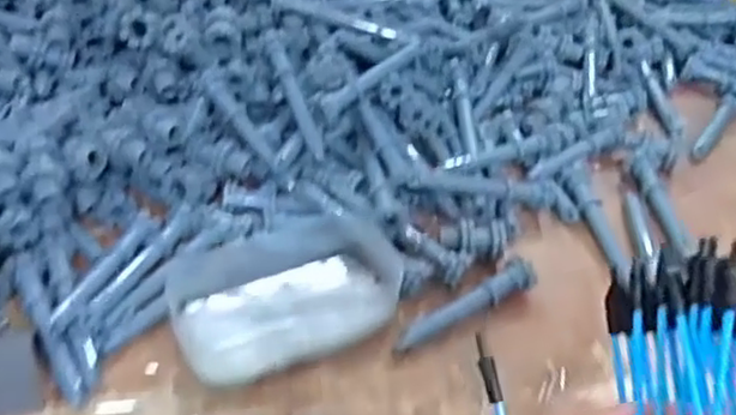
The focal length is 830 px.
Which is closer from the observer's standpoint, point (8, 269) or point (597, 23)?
point (8, 269)

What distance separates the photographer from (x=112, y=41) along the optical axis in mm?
534

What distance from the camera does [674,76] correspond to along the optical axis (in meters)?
0.674

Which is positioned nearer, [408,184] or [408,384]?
[408,384]

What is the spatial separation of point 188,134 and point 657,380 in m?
0.344

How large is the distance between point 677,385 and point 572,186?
0.304 m

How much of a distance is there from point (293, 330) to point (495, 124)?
0.754 feet

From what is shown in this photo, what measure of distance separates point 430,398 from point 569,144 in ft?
0.751

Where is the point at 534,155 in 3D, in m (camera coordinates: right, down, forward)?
(0.111, -0.035, 0.556)

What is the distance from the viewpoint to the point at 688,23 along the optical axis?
0.705m

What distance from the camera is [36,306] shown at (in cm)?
42.4

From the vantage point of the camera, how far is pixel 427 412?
41.6 centimetres

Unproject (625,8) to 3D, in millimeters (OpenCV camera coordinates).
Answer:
(220, -170, 716)

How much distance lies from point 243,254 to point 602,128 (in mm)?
284

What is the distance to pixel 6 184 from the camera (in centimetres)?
43.8

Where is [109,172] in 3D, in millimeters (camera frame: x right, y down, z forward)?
(-155, -21, 492)

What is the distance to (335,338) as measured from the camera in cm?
43.5

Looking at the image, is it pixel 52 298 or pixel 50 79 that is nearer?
pixel 52 298

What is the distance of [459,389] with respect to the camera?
16.81 inches

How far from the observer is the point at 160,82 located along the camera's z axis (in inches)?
20.59

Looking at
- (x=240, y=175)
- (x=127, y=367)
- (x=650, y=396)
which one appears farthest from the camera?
(x=240, y=175)

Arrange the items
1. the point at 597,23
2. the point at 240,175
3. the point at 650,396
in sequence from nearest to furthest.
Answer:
the point at 650,396 → the point at 240,175 → the point at 597,23

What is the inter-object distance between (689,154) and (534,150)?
135 mm
